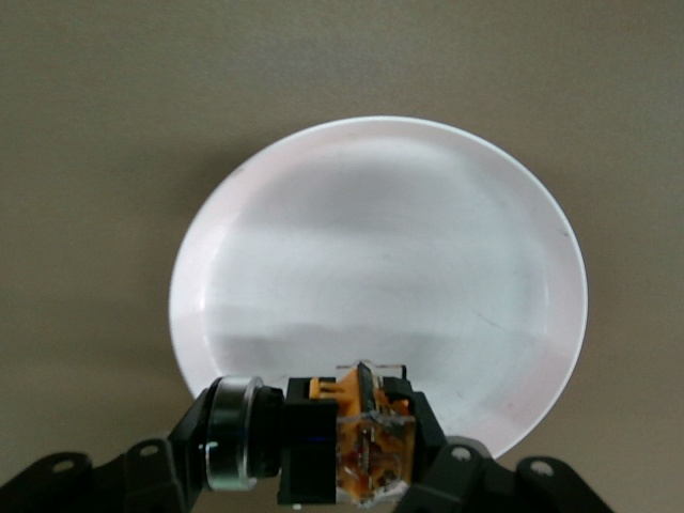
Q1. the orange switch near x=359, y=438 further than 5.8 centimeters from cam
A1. Yep.

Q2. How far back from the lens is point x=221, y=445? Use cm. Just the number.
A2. 12.0

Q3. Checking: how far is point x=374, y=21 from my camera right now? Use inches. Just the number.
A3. 6.5

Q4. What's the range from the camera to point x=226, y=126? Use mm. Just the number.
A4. 178

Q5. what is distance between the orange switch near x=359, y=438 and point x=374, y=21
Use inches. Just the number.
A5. 6.1

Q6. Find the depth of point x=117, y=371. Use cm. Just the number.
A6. 21.5

